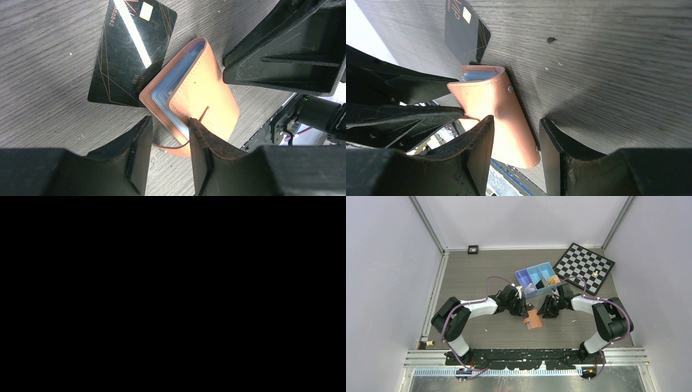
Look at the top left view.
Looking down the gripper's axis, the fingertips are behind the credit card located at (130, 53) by 3.1 cm.
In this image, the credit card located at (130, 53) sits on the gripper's left.
